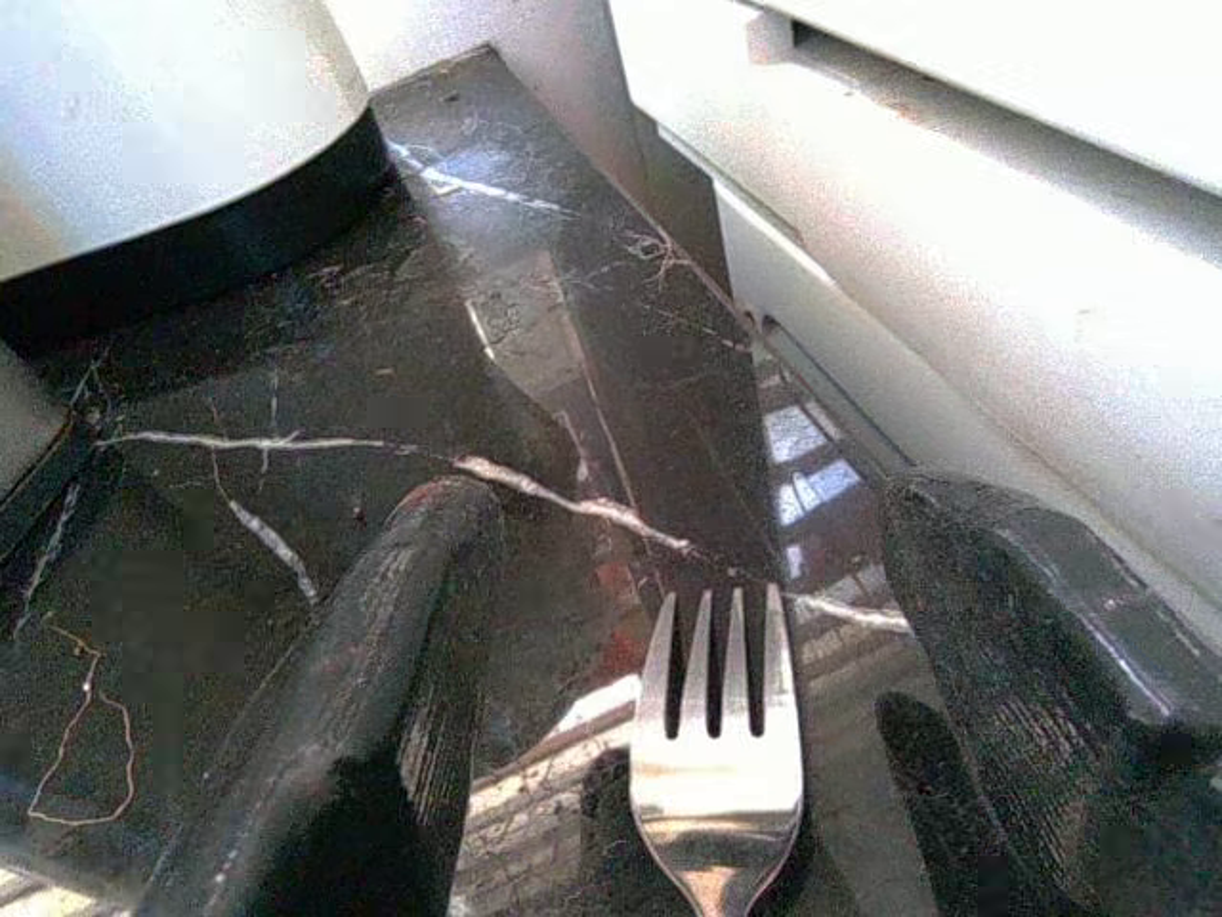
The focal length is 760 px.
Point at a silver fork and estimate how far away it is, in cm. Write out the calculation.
Pixel: (715, 801)
Edges: (630, 757), (800, 749)
Apparent size = √((800 - 630)² + (757 - 749)²) = 170 px
Physical size ≈ 2.5 cm
Distance = focal length · physical size / apparent size = 760 · 2.5 / 170 = 11.2 cm
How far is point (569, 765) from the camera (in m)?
0.126
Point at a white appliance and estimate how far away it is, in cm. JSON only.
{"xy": [155, 113], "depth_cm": 25.1}
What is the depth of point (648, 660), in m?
0.131
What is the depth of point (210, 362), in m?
0.256
